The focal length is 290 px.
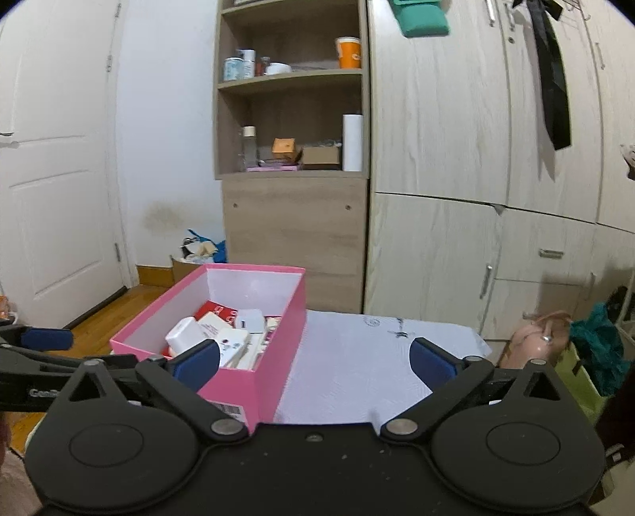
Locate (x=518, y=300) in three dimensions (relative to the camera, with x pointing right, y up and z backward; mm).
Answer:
(645, -80, -764)

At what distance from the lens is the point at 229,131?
2.963 feet

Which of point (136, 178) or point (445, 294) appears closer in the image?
point (445, 294)

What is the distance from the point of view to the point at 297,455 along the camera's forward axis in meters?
0.049

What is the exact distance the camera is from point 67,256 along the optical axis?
1.066 m

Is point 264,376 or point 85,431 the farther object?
point 264,376

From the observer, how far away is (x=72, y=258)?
3.614 ft

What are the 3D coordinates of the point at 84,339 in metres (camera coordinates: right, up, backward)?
(-1.032, -0.291, -1.020)

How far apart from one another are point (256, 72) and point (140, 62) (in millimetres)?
906

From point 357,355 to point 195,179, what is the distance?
1193mm

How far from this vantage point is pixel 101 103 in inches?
41.65

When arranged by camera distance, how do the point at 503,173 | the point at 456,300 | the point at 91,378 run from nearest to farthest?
the point at 91,378 < the point at 503,173 < the point at 456,300

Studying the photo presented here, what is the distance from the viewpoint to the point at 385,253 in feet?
2.659

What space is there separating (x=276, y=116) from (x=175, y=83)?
625mm

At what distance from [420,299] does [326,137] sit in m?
0.680

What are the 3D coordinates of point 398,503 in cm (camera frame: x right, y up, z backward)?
(1.4, -3.8, -3.7)

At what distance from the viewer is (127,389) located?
0.073 metres

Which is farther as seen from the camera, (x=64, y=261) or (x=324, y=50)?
(x=64, y=261)

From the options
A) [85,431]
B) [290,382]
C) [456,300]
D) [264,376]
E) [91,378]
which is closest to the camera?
[85,431]

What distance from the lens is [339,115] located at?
3.251 feet

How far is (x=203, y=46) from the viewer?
101.7 centimetres

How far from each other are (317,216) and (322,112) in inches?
18.52

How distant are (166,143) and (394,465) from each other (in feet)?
5.166
